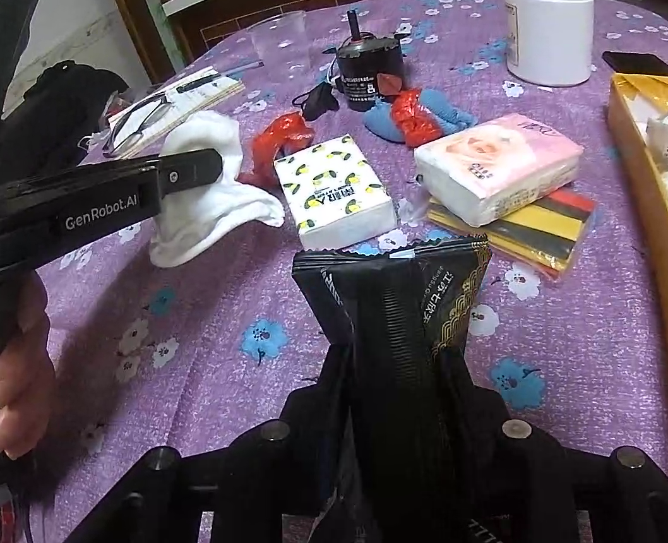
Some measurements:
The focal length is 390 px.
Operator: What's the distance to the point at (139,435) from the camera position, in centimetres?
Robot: Around 17.1 centimetres
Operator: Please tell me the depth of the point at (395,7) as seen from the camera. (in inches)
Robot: Around 21.0 inches
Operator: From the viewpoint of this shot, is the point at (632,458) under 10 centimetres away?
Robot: Yes
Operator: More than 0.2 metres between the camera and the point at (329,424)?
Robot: No
